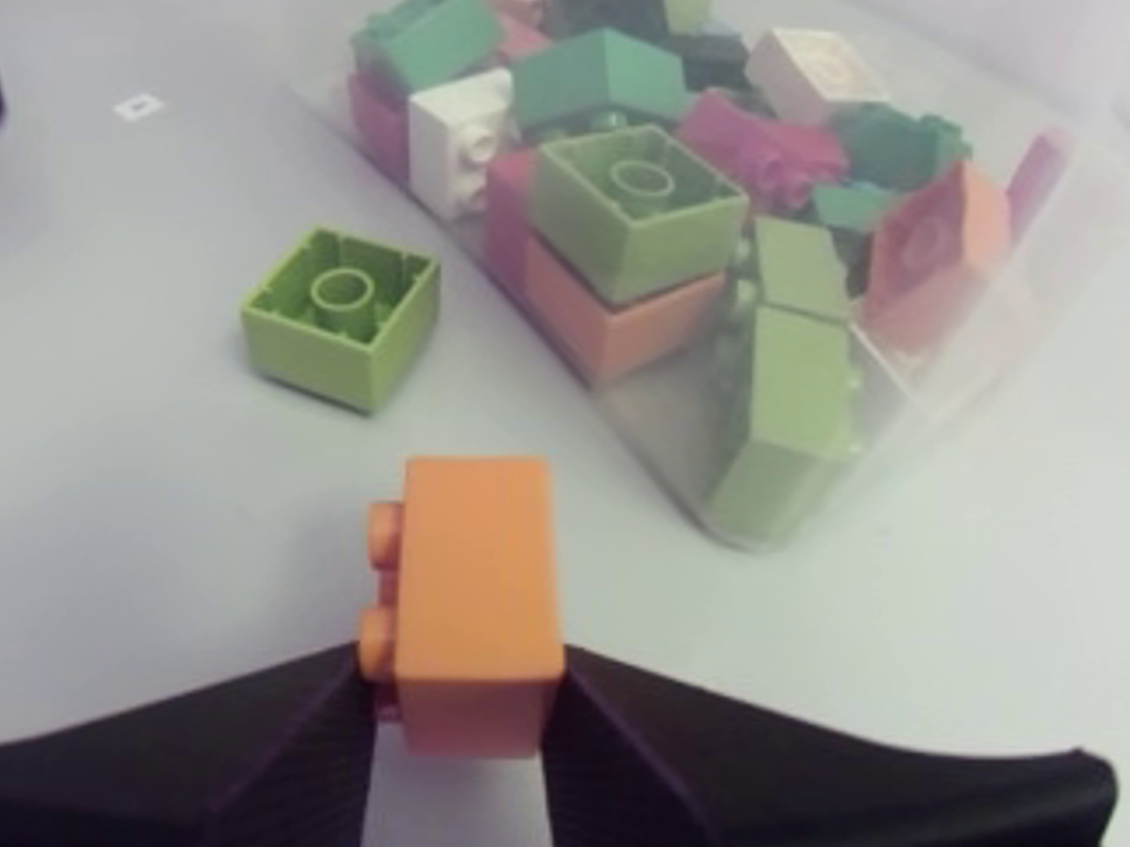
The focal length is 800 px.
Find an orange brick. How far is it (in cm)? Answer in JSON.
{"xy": [481, 593], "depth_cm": 9.1}
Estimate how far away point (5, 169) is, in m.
0.236
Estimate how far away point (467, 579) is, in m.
0.092
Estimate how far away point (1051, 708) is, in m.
0.130
